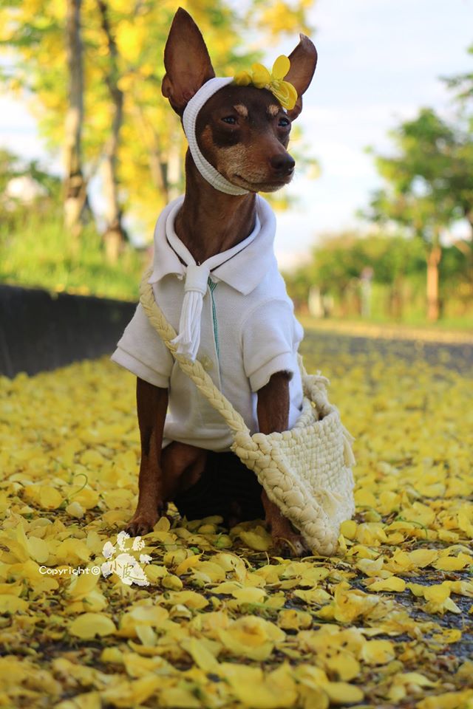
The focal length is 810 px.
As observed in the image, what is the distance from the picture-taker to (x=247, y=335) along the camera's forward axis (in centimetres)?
245

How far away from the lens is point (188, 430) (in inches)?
106

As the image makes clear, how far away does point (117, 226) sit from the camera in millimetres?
14953

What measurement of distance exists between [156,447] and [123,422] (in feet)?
7.81

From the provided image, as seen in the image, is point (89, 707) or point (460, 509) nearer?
point (89, 707)

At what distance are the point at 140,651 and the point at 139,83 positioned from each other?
1811 cm

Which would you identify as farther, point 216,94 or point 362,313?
point 362,313

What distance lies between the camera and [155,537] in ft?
8.23

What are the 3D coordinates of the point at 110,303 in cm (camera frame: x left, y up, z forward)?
(142, 58, 912)

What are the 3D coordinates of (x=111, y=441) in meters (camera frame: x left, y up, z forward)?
(0.68, -0.47, 4.39)

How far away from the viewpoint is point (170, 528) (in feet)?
8.98

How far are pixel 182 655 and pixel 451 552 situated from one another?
126 centimetres

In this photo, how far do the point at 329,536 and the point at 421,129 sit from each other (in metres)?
27.4

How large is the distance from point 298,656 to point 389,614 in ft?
1.18

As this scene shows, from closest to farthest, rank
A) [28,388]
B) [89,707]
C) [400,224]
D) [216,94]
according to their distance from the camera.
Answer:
1. [89,707]
2. [216,94]
3. [28,388]
4. [400,224]

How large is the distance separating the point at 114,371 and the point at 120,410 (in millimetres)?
2395

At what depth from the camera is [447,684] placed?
63.9 inches

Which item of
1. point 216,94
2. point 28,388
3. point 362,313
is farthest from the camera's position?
point 362,313

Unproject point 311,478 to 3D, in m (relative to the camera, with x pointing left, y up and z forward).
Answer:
(-0.24, -0.40, 2.61)

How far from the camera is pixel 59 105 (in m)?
22.6

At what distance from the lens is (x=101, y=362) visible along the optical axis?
8484 millimetres

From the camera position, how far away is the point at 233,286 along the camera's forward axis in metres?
2.44
